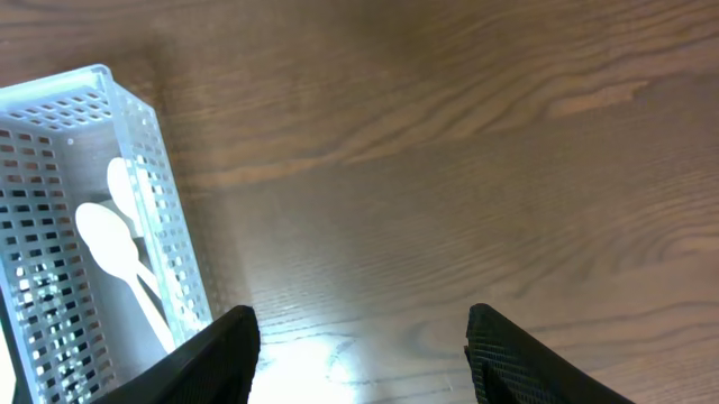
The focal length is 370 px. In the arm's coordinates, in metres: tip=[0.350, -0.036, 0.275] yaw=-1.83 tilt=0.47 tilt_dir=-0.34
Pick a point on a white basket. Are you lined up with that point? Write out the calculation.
White basket: pixel (75, 122)
Spot straight below the gripper: (345, 245)
Offset right in the image ≈ -0.268 m
Offset up in the image ≈ 0.119 m
Image right, in the arm's axes = (cos(yaw), sin(yaw)) = (cos(-1.83), sin(-1.83)) = (-0.256, -0.967)
Image up, in the arm's axes = (-sin(yaw), cos(yaw)) = (0.967, -0.256)
Move = offset right × image right + offset up × image up = -0.268 × (-0.256, -0.967) + 0.119 × (0.967, -0.256) = (0.184, 0.229) m
Goal = tip + move = (0.350, -0.036) + (0.184, 0.229) = (0.534, 0.193) m
Distance to move = √(0.184² + 0.229²) = 0.294 m
Lined up (within 0.02 m)? 0.294 ≥ 0.02, so no
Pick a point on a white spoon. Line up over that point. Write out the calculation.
White spoon: pixel (103, 230)
Spot straight below the gripper: (345, 245)
Offset right in the image ≈ -0.236 m
Offset up in the image ≈ 0.014 m
Image right, in the arm's axes = (cos(yaw), sin(yaw)) = (cos(-1.83), sin(-1.83)) = (-0.256, -0.967)
Image up, in the arm's axes = (-sin(yaw), cos(yaw)) = (0.967, -0.256)
Move = offset right × image right + offset up × image up = -0.236 × (-0.256, -0.967) + 0.014 × (0.967, -0.256) = (0.074, 0.225) m
Goal = tip + move = (0.350, -0.036) + (0.074, 0.225) = (0.424, 0.189) m
Distance to move = √(0.074² + 0.225²) = 0.237 m
Lined up before moving (within 0.02 m)? 0.237 ≥ 0.02, so no
